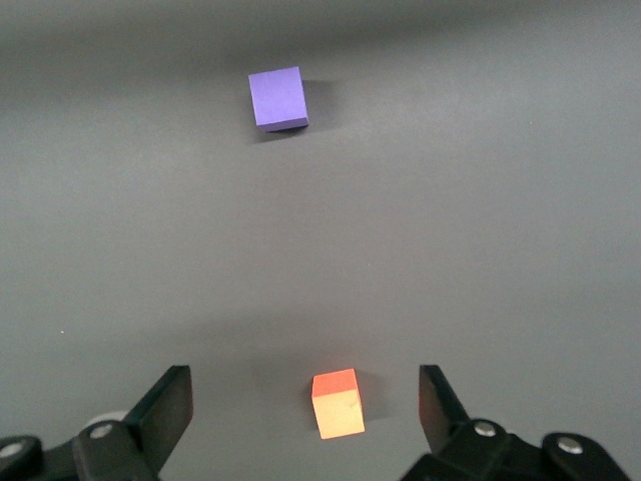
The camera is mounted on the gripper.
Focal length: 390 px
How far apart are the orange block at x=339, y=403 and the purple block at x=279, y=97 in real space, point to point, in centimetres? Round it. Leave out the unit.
40
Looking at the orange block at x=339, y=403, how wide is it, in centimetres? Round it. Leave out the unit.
6
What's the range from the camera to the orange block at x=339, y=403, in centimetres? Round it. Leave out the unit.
52
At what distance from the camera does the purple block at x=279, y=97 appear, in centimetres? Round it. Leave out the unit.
46
